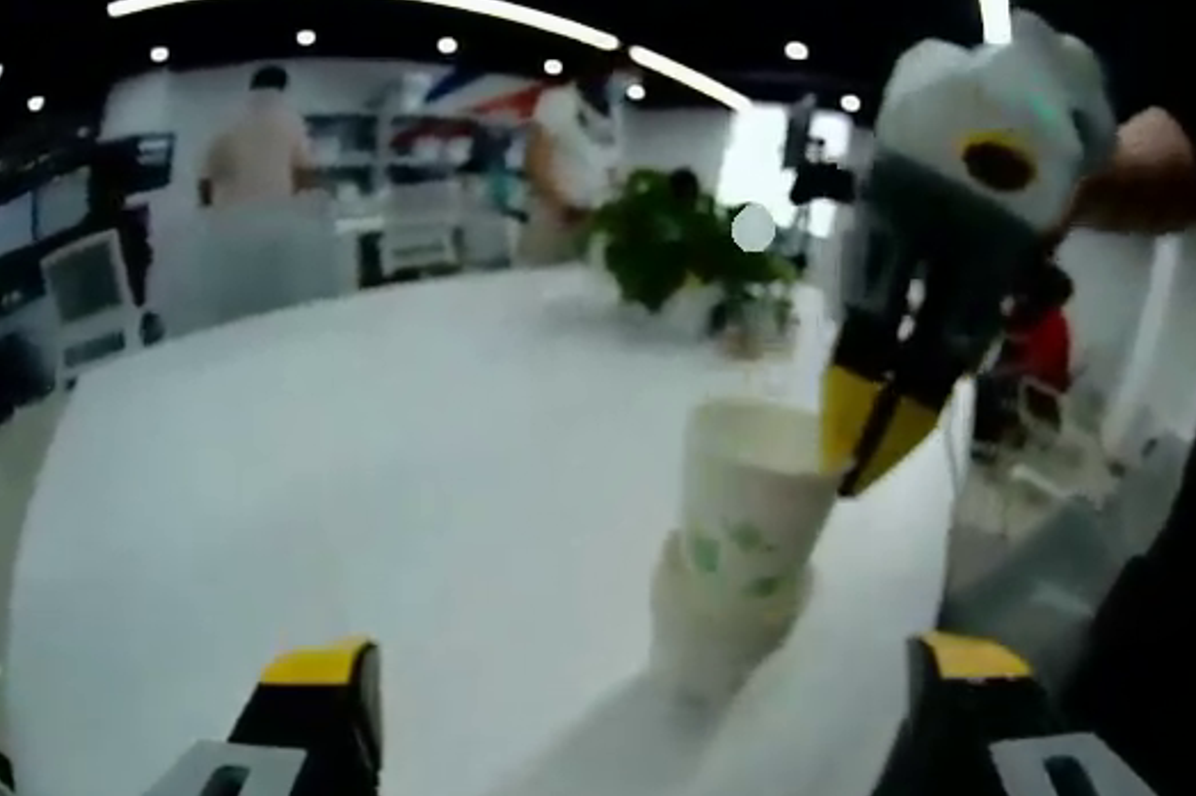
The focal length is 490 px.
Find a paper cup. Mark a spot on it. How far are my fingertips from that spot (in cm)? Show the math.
Where the fingertips would meet: pixel (620, 626), depth ~ 12.4 cm
Paper cup: pixel (755, 488), depth ~ 16.3 cm
Forward = object depth - fingertip depth = 16.3 - 12.4 = 3.9 cm
Right of the fingertips ~ 4.6 cm
Down from the fingertips ~ -3.3 cm
Total distance = sqrt(forward**2 + right**2 + down**2) = sqrt(3.9**2 + 4.6**2 + (-3.3)**2) = 6.9 cm
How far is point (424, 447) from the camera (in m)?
0.459
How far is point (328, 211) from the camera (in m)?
0.880
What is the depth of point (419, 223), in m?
2.530
